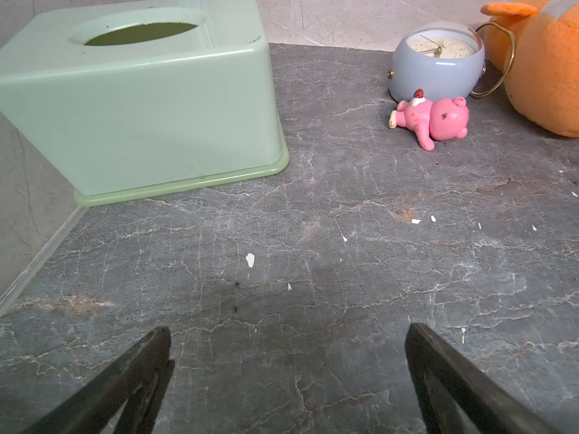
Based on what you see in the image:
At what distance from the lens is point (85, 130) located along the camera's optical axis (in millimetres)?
166

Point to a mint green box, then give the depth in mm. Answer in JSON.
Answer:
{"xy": [139, 105], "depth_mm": 162}

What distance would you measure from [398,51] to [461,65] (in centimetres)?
6.1

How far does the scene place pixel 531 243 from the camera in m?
0.176

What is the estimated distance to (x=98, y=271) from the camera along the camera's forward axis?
0.577 feet

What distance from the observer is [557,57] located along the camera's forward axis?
184 millimetres

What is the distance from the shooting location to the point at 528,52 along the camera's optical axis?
202mm

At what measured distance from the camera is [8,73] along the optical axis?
0.455ft

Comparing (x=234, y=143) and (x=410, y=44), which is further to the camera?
(x=410, y=44)

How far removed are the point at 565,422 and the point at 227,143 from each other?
252mm

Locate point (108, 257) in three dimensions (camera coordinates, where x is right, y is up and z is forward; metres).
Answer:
(-0.134, -0.028, 0.182)

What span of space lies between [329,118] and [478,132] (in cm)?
14.9

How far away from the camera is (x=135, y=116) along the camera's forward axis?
16.7cm

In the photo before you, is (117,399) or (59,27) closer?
(117,399)

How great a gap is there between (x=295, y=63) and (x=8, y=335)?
1.221 feet

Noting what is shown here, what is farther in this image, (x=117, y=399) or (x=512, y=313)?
(x=512, y=313)

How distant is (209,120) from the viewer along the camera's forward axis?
7.08 inches

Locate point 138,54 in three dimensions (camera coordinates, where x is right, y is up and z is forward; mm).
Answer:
(-93, 94, 146)
